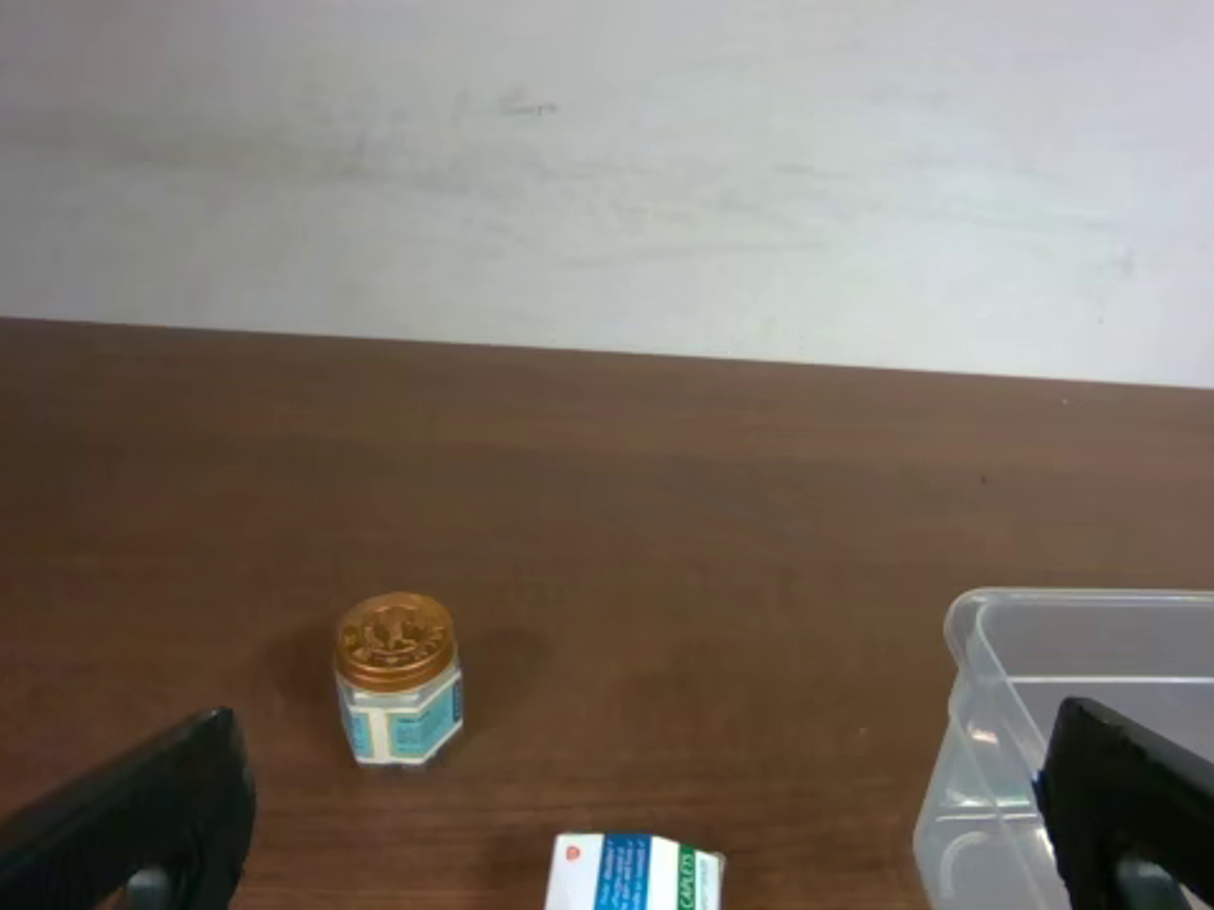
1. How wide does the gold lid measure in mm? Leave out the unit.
38
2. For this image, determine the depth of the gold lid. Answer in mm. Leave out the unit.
276
